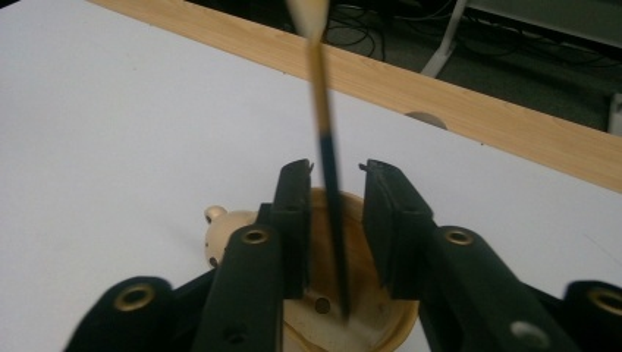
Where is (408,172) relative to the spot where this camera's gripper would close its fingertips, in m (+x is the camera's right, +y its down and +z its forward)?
(0.069, -0.009, 0.142)

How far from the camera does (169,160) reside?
0.263m

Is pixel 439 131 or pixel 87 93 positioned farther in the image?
pixel 87 93

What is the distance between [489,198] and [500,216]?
0.051 feet

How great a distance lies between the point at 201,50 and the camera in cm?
36.1

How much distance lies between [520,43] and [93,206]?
6.780 ft

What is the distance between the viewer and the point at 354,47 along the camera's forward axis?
1.647 meters

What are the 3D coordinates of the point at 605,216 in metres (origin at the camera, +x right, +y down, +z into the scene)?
(0.214, 0.029, 0.230)

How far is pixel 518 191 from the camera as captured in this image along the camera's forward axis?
24.3 cm

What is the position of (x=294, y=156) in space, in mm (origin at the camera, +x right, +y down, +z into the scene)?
(-14, -16, 266)

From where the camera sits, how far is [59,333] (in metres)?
0.184

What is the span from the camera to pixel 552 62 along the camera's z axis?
5.211ft

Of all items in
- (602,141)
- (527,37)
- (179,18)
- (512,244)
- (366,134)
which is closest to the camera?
(512,244)

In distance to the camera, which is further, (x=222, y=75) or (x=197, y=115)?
(x=222, y=75)

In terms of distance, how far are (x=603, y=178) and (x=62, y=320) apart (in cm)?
42.0

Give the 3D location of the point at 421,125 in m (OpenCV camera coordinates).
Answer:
(0.100, -0.045, 0.286)

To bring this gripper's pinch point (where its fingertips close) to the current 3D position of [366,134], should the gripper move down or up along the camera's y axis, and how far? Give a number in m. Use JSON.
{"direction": "up", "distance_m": 0.043}

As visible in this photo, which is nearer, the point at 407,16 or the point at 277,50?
the point at 277,50

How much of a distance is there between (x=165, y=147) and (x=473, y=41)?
1859 mm

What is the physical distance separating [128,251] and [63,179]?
95 millimetres

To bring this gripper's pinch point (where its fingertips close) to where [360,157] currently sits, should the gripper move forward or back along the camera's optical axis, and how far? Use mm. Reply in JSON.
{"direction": "forward", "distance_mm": 152}

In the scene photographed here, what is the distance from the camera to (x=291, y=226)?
7.6 cm

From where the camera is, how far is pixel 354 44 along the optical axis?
1659 millimetres

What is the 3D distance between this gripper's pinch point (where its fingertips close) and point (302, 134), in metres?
0.175

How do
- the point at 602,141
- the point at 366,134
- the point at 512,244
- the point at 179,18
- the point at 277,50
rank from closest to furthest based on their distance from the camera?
the point at 512,244, the point at 366,134, the point at 602,141, the point at 277,50, the point at 179,18

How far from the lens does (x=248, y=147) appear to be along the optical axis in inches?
10.71

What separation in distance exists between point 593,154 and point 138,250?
0.392m
